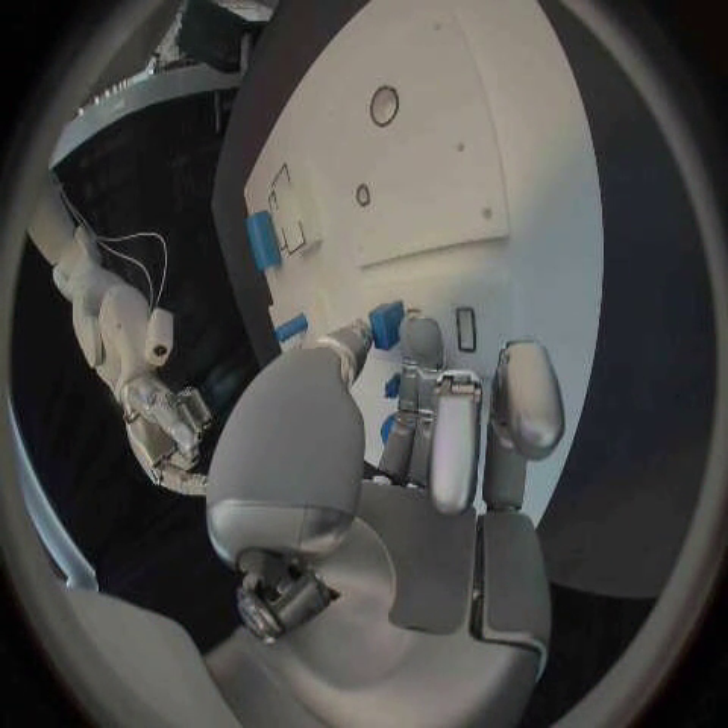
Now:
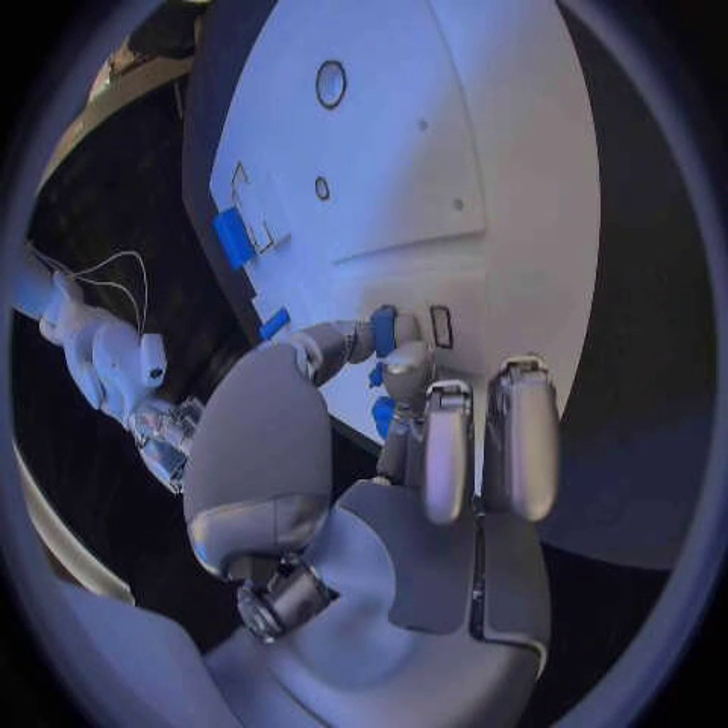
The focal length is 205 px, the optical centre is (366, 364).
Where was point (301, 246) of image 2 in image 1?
[331, 251]
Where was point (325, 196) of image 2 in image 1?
[365, 202]
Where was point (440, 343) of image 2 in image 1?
[464, 347]
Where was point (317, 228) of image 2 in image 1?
[352, 232]
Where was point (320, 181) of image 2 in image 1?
[363, 188]
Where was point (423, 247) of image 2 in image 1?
[452, 253]
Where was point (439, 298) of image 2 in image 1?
[464, 300]
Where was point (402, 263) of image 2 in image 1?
[431, 267]
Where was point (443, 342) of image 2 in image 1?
[467, 345]
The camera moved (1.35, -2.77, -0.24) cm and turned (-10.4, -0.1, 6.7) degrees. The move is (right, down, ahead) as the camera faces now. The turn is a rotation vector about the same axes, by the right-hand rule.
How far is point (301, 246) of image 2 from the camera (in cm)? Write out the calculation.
Match in image 1: (331, 251)
Lens distortion: too large to triangulate
Depth by eye ≈ 16.3 cm
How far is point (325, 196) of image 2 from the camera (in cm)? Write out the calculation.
Match in image 1: (365, 202)
Lens distortion: too large to triangulate
Depth by eye ≈ 11.3 cm
